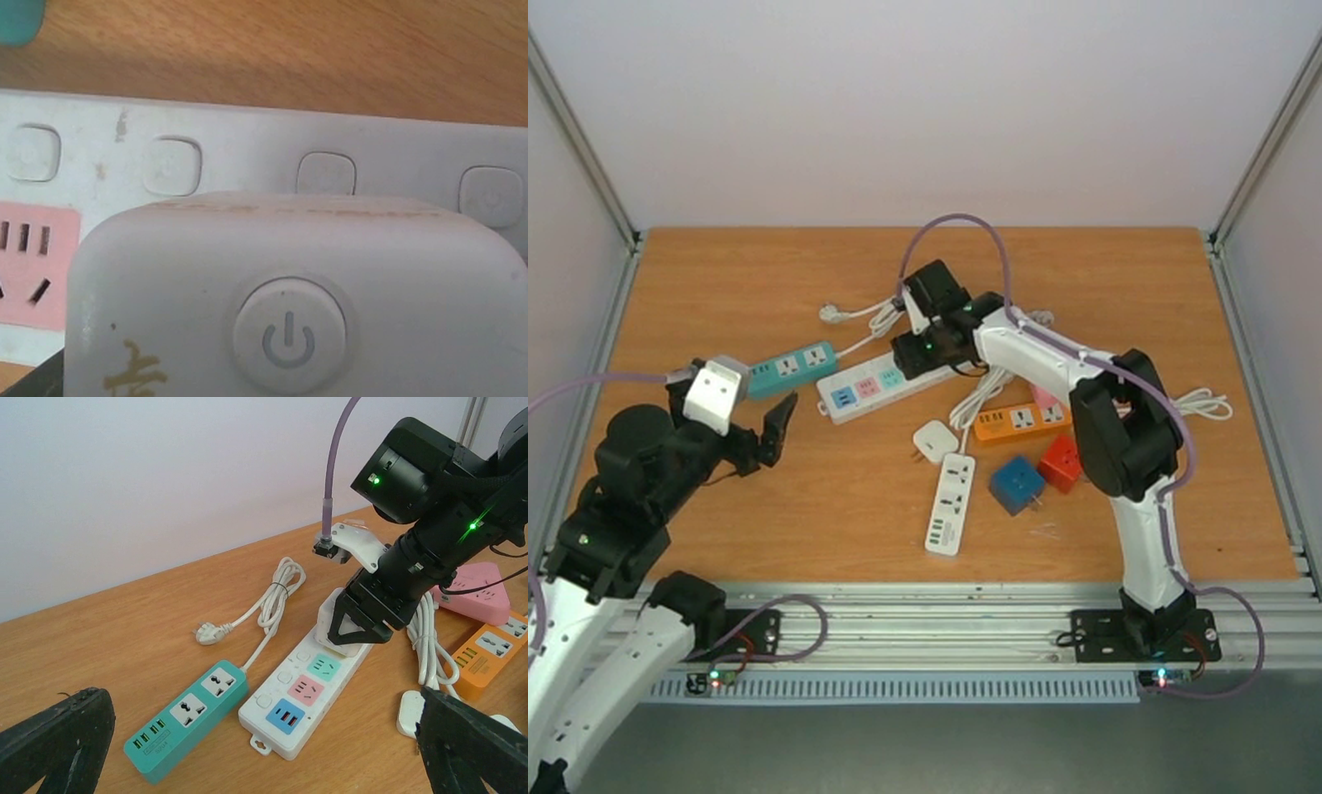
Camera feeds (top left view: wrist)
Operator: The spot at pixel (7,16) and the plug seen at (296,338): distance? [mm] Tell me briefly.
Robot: It comes to 159 millimetres.
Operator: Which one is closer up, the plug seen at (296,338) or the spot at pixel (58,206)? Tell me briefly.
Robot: That would be the plug seen at (296,338).
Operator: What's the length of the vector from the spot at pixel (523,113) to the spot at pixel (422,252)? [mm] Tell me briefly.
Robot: 116 millimetres
